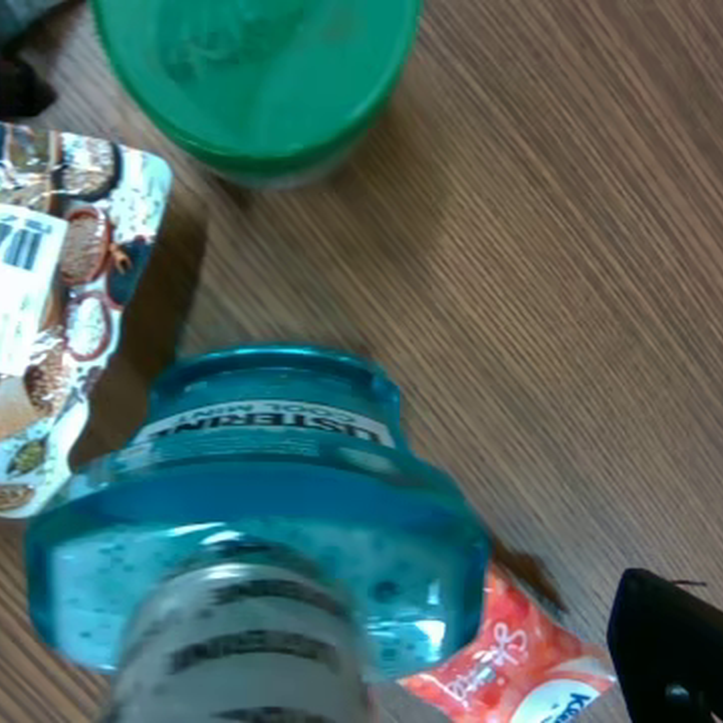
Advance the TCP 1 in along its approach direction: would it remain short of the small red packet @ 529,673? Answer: yes
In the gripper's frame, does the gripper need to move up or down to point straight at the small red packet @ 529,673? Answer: It's down in the gripper's frame.
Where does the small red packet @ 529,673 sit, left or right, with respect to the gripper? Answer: I'd say right.
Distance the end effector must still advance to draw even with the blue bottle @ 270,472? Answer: Around 1.2 cm forward.
